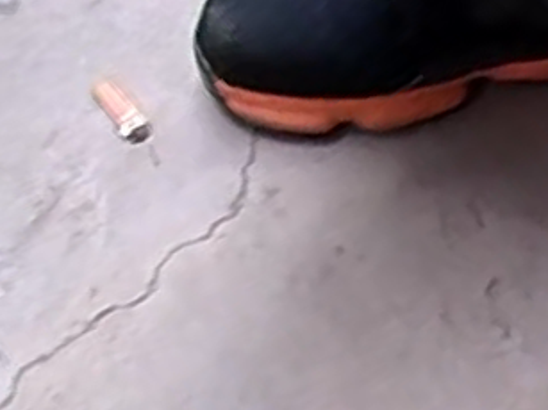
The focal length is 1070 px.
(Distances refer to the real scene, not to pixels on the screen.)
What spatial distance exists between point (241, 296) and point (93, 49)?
18.5 centimetres

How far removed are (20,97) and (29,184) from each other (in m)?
0.060

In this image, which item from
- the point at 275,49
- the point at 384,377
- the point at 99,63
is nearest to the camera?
the point at 384,377

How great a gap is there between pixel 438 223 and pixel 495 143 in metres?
0.059

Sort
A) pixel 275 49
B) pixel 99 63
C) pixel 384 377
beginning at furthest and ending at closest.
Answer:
pixel 99 63 > pixel 275 49 > pixel 384 377

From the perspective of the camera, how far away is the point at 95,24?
0.614 meters

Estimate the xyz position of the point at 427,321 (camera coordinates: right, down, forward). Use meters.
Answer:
(0.069, 0.053, 0.486)

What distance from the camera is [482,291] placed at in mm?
493

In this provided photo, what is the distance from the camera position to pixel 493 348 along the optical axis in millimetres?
479

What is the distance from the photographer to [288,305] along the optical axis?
1.631ft

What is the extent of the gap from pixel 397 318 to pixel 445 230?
0.176 ft

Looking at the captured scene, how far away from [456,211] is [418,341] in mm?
73

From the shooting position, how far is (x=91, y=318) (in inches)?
19.69

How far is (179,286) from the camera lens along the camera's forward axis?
50.5 cm

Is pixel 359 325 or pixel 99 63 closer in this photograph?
pixel 359 325

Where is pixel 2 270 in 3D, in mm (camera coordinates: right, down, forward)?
(-132, 32, 518)

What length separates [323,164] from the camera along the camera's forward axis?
542 millimetres

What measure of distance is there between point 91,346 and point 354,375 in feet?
0.395

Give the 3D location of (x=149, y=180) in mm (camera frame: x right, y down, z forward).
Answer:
(-64, -12, 544)

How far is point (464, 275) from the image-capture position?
1.633 feet

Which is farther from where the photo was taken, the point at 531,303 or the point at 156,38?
the point at 156,38

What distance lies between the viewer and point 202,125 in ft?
1.847

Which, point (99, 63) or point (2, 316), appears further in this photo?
point (99, 63)
